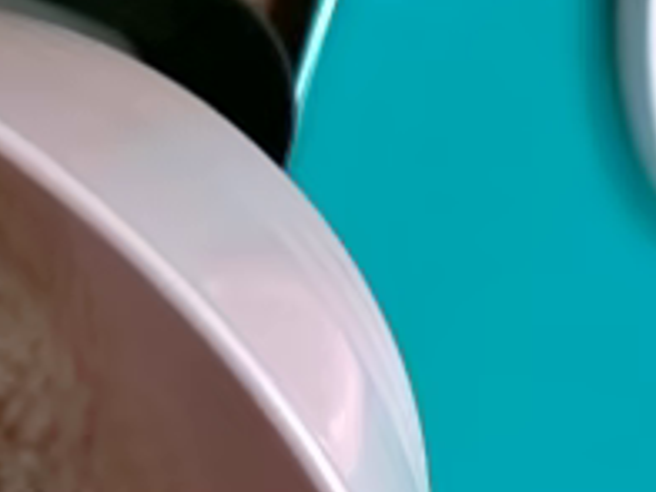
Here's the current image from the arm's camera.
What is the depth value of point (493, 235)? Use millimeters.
304 millimeters.
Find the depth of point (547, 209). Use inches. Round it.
12 inches.
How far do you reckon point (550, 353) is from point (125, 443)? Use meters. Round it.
0.22 meters.
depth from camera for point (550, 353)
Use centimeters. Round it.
33 centimeters.
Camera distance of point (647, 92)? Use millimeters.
306 millimeters.
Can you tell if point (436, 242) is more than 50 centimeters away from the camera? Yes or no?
No.
